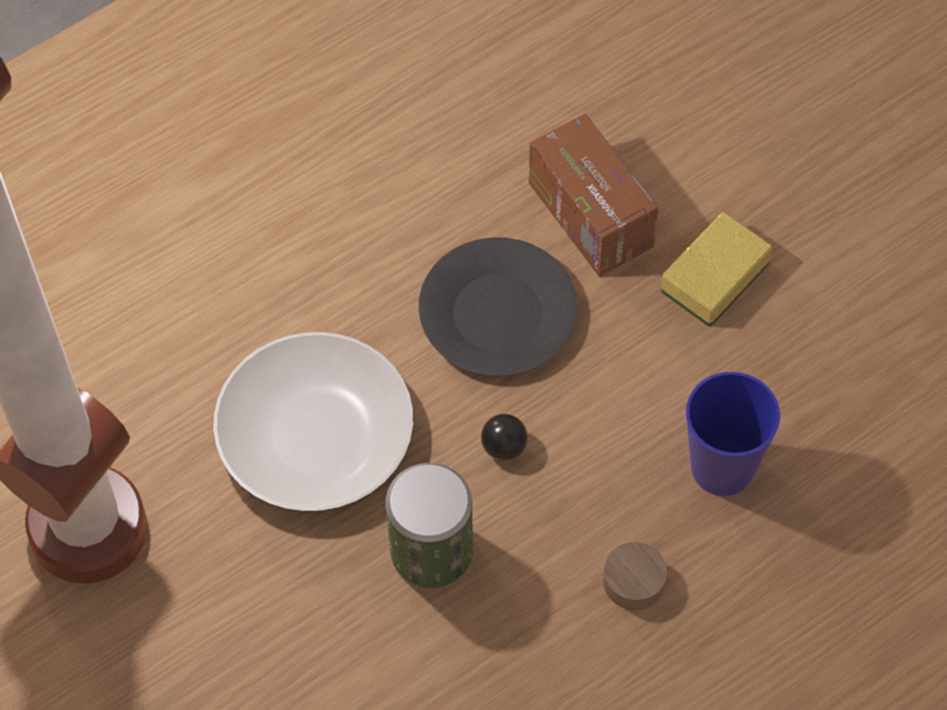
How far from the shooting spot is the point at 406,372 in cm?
225.8

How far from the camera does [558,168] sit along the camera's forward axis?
89.57 inches

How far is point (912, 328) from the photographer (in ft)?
7.465

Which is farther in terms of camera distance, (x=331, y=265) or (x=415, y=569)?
(x=331, y=265)

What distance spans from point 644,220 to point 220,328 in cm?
40.9

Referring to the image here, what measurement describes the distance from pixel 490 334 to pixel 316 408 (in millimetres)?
177

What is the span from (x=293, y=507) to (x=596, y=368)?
0.316m

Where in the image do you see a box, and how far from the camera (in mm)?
(592, 194), 2261 mm

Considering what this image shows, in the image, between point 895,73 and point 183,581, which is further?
point 895,73

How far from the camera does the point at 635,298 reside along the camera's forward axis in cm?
229.3

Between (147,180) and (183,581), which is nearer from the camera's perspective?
(183,581)

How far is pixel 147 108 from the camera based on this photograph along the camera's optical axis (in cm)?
239.8

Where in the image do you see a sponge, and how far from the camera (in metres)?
[716, 269], 2.269 metres

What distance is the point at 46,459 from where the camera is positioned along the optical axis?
6.510 ft

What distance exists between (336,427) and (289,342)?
0.296ft

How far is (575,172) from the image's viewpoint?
2.273 meters

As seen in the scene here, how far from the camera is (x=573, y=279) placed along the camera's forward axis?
230.3 centimetres

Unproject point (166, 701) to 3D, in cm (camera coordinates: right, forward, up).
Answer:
(-26.6, 210.8, -30.0)

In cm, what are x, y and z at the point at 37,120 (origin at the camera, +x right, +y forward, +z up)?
(-42.9, 239.3, 23.0)
